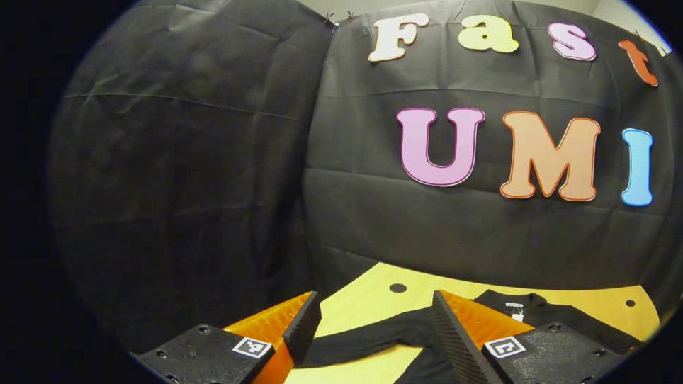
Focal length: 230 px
Are the camera and the point at [322, 107] separated by more than 2000 millimetres?
Answer:
no
What's the distance from my viewpoint to the point at [562, 134]? Roughly is fine.
Answer:
424 millimetres
Who's closer to the camera, the point at [526, 68] or the point at [306, 170]?
Answer:
the point at [526, 68]
Give an estimate of the distance between the point at [203, 196] and the point at [562, 134]. Roughly is fine.
Answer:
1146 millimetres
Between the point at [370, 192] and the point at [463, 65], how far is it? Roughly is fine.
Answer:
680 millimetres
Between the point at [203, 196] and the point at [370, 192], what's closest to the camera?
Answer:
the point at [203, 196]
Estimate how far from the lens the point at [463, 65] is. Roughly is fine.
Answer:
621 millimetres
